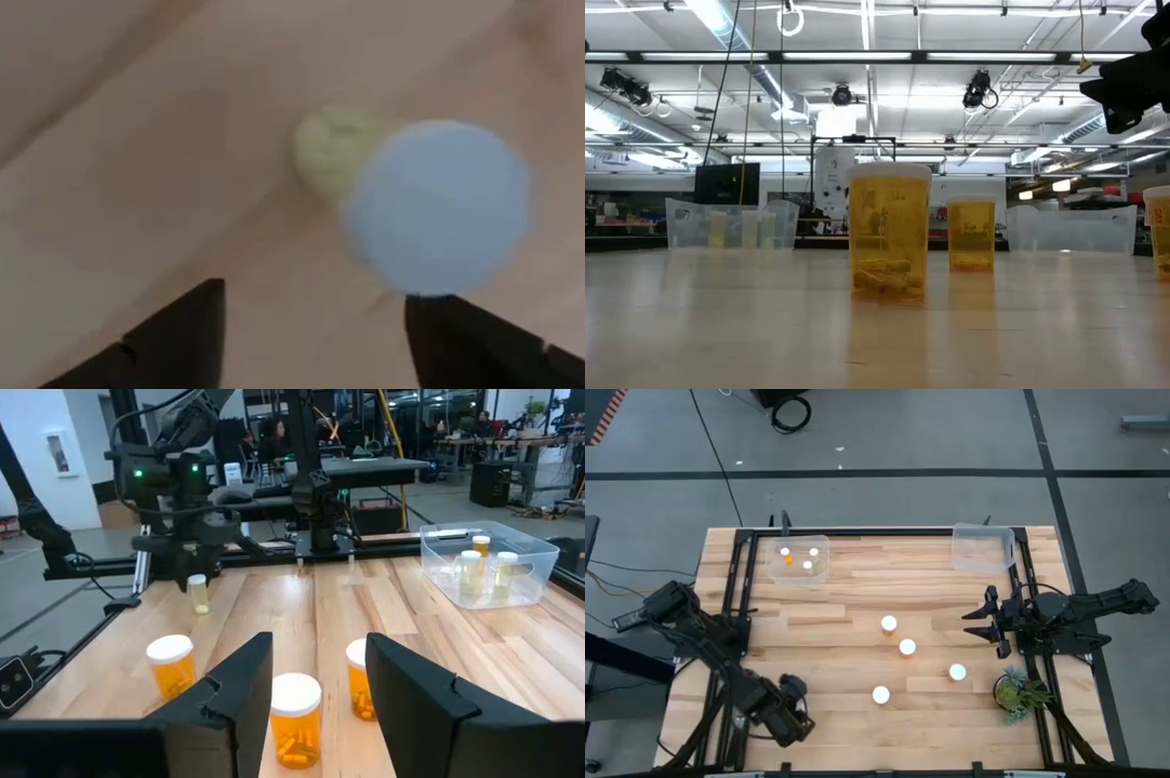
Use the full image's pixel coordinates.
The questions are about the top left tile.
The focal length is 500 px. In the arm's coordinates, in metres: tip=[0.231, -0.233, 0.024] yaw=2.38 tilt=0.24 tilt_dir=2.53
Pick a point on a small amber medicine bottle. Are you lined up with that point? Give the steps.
Small amber medicine bottle: pixel (435, 208)
Spot straight below the gripper: (278, 240)
Error right in the image ≈ 0.006 m
Error up in the image ≈ 0.031 m
Image right, in the arm's axes = (cos(yaw), sin(yaw)) = (cos(2.38), sin(2.38)) = (-0.724, 0.690)
Image up, in the arm's axes = (-sin(yaw), cos(yaw)) = (-0.690, -0.724)
Move = error right * image right + error up * image up = 0.006 * (-0.724, 0.690) + 0.031 * (-0.690, -0.724) = (-0.026, -0.018) m
Goal = tip + move = (0.231, -0.233) + (-0.026, -0.018) = (0.205, -0.251) m
Length of the move = sqrt((-0.026)^2 + (-0.018)^2) = 0.032 m
Lined up (within 0.02 m)? 0.032 >= 0.02, so no
